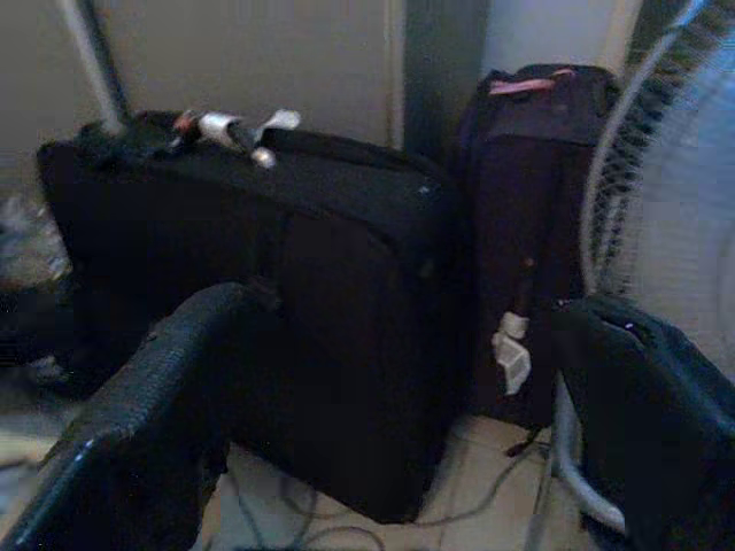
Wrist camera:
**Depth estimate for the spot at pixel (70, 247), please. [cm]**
80.7 cm, roughly.

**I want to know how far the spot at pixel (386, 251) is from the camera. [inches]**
Looks like 18.7 in.

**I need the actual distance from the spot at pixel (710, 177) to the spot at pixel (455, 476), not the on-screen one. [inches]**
Around 27.7 in.

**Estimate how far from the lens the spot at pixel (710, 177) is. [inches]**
Close to 12.7 in.

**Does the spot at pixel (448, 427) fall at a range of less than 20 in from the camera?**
no

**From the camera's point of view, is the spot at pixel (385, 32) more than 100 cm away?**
no

